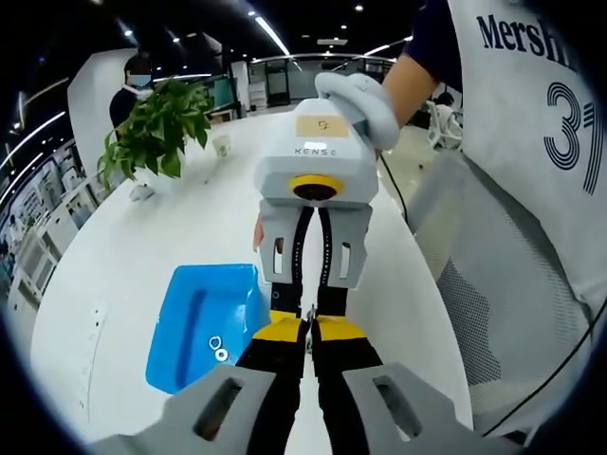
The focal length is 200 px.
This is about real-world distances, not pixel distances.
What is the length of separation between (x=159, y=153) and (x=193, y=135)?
0.338ft

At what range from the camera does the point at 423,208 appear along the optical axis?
1.066 ft

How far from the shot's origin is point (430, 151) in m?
2.727

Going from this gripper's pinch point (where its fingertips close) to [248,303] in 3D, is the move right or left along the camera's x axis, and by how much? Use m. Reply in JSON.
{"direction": "left", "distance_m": 0.064}

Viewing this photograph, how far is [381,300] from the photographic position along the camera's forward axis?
0.235 meters

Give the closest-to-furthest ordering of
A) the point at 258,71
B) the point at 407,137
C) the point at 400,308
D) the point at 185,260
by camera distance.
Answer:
the point at 400,308 < the point at 185,260 < the point at 407,137 < the point at 258,71

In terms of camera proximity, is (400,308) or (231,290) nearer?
(400,308)

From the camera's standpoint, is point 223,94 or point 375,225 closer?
point 375,225

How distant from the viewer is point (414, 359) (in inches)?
6.60

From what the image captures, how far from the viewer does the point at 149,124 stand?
1.049ft

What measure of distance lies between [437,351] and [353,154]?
24.2 cm

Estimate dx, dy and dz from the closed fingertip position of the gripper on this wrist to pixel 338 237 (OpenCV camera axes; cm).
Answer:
(1.9, -5.2, 2.7)

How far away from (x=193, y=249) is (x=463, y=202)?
469mm

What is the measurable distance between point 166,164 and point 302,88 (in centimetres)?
608.9

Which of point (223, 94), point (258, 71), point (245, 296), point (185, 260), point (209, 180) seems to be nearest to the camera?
point (245, 296)

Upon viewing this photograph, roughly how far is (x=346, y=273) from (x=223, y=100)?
1.765 meters

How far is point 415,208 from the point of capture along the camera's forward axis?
33.8cm

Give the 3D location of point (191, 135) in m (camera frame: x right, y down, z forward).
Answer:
(-0.313, -0.252, 0.433)

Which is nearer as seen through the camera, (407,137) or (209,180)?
(209,180)

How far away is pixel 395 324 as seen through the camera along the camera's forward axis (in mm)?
207

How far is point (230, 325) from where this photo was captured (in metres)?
0.218

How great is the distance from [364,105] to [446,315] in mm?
264

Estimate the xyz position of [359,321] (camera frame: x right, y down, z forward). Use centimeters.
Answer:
(6.4, 11.3, 21.7)

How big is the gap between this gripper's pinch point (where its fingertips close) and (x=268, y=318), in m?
0.136

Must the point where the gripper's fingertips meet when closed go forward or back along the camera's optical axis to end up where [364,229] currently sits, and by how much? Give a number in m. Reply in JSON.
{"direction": "forward", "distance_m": 0.026}

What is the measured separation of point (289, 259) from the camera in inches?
5.73

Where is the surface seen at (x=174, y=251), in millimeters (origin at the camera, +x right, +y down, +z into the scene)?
(-257, 46, 324)
